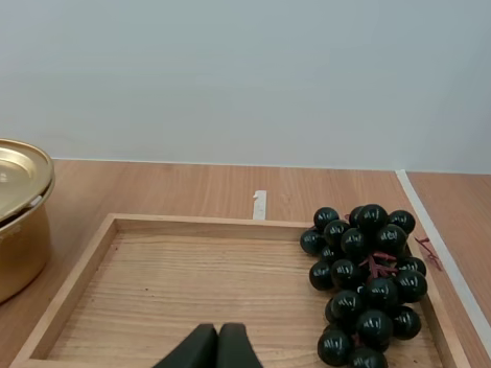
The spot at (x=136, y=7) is 0.166 m above the table.
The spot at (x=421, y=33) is 0.151 m above the table.
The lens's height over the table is 0.219 m.
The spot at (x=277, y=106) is 0.072 m above the table.
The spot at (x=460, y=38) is 0.147 m above the table.
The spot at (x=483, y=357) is 0.000 m above the table.
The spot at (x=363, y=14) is 0.165 m above the table.
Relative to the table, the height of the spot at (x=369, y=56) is 0.127 m.
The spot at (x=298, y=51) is 0.130 m above the table.
